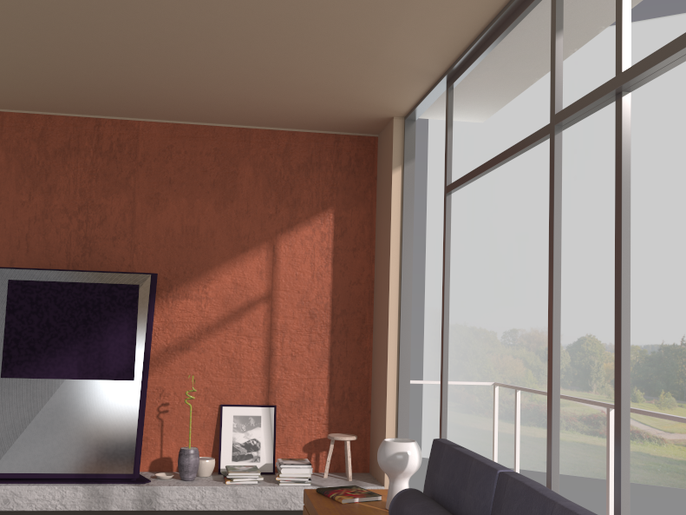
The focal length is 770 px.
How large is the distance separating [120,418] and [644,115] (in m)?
19.4

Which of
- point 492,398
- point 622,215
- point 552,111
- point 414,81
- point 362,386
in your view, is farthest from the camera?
point 492,398

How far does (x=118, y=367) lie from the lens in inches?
226

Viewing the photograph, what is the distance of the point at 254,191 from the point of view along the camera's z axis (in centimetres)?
649

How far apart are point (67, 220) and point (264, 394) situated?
215 cm

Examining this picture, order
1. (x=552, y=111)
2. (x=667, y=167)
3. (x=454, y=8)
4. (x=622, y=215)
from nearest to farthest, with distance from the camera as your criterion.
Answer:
(x=622, y=215), (x=552, y=111), (x=454, y=8), (x=667, y=167)

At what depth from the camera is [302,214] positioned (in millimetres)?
6539

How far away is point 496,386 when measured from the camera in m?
6.08

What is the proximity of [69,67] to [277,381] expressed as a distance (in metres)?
2.91

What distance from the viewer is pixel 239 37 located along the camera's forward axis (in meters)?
4.58

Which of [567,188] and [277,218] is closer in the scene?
[277,218]

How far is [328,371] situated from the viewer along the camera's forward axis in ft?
21.2

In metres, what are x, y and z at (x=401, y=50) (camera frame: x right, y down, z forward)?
(0.36, -1.26, 4.73)

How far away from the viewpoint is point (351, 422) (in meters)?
6.45

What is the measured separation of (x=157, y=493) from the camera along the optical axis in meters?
5.58

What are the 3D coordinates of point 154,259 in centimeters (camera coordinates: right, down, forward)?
(-155, 1, 630)

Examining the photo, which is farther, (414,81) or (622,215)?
(414,81)

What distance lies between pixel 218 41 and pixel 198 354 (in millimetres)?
2704

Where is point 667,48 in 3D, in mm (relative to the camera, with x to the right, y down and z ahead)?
(1074, -692, 2596)

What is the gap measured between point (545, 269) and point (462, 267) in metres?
2.55

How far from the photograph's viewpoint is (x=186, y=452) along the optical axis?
19.1ft

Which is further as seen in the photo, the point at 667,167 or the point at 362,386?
the point at 667,167

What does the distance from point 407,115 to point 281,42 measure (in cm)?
170
